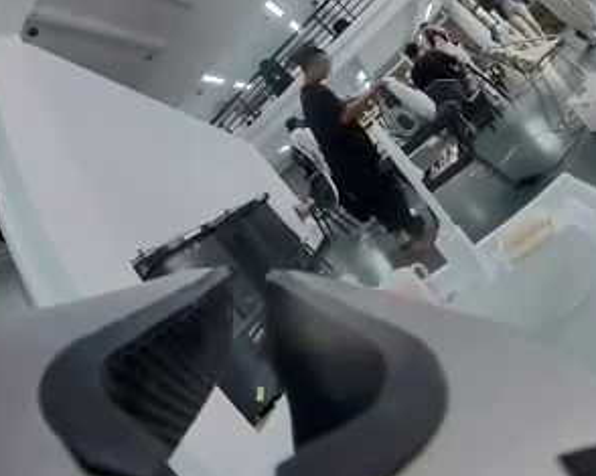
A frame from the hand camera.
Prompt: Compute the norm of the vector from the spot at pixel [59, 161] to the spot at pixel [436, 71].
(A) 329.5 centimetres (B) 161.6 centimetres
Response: A

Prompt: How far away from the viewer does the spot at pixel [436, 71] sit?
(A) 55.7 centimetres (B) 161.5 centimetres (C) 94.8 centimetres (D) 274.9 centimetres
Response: D

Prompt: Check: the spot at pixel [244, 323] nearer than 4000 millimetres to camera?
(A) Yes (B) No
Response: A

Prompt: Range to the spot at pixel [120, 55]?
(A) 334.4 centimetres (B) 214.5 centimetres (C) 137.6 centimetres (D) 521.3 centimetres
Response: D

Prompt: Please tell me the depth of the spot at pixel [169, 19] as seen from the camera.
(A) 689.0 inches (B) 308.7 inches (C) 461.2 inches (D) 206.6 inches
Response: D

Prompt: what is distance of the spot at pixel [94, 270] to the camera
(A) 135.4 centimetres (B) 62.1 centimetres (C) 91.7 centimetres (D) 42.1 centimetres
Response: C

